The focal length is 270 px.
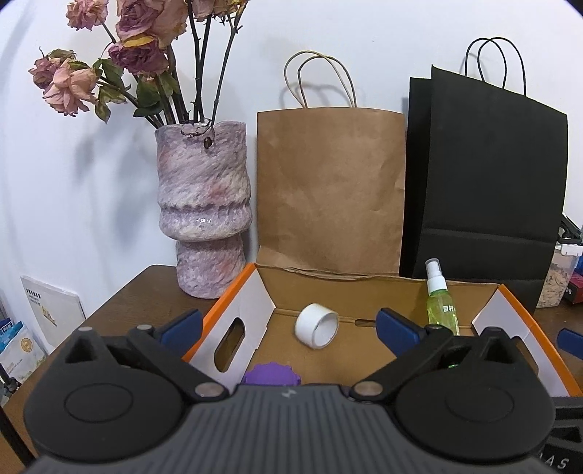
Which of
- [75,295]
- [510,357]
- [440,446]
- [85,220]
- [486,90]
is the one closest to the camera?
[440,446]

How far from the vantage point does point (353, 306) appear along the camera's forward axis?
325 millimetres

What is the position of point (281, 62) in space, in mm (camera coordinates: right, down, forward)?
(-13, -276, 350)

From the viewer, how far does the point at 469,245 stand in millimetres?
294

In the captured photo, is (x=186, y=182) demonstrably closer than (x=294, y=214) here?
Yes

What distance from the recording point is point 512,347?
0.226 feet

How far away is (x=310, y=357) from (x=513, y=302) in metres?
0.252

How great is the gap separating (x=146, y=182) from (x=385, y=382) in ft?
1.669

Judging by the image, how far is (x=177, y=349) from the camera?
0.352ft

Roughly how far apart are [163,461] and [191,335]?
3.56 inches

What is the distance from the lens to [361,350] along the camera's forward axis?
0.285 m

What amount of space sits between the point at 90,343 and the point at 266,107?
1.292ft

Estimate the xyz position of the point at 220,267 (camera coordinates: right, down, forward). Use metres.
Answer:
(-0.095, 0.033, 0.366)

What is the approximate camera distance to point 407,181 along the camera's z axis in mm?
344

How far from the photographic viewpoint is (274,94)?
37.0 cm

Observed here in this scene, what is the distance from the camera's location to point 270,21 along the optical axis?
323 millimetres

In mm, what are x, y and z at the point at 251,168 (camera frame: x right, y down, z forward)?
(-59, -113, 401)

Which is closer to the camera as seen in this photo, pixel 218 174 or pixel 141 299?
pixel 218 174

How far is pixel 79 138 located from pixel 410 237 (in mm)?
672

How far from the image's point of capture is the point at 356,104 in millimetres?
349

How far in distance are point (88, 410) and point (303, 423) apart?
0.160 feet

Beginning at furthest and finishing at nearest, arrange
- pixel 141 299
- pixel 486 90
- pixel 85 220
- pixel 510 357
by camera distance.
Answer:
1. pixel 85 220
2. pixel 141 299
3. pixel 486 90
4. pixel 510 357

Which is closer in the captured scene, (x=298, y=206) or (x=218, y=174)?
(x=218, y=174)
